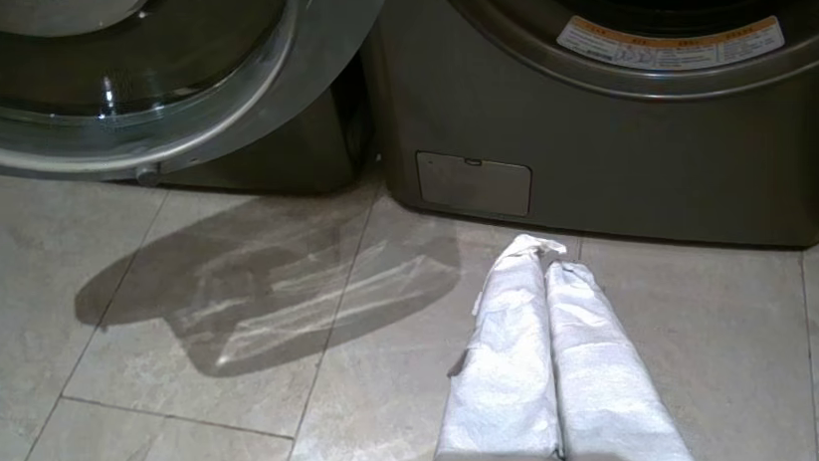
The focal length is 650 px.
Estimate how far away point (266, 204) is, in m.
1.006
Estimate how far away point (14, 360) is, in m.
0.874
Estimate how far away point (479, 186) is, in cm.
90.9
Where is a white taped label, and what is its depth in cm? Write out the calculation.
Location: (622, 49)
Opposite edges: (558, 43), (784, 43)
Apparent size = 784 - 558 = 226 px
Real size ≈ 24.0 cm
Depth = focal length · real size / apparent size = 650 · 24.0 / 226 = 69.0 cm
